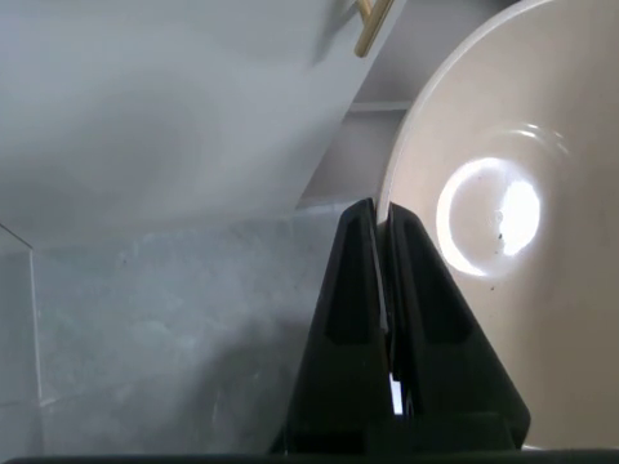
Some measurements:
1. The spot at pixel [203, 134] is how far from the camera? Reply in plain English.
0.431 metres.
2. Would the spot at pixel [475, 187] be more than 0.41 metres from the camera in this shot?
nope
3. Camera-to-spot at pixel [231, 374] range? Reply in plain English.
That's 0.725 metres.
